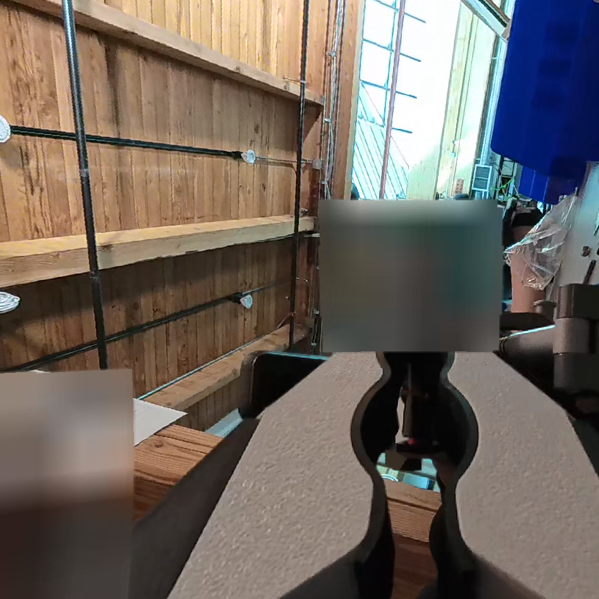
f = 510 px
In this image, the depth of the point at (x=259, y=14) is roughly 491 cm.
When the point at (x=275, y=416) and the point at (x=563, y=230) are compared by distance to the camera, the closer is the point at (x=275, y=416).
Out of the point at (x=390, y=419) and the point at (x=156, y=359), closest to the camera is the point at (x=390, y=419).
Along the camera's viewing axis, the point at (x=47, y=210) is 338 cm out.
